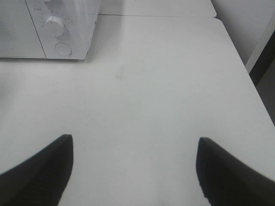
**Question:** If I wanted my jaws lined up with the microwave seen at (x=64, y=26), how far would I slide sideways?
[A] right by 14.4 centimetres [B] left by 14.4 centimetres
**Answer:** B

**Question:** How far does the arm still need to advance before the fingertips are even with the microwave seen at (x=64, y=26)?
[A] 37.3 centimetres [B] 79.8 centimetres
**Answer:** A

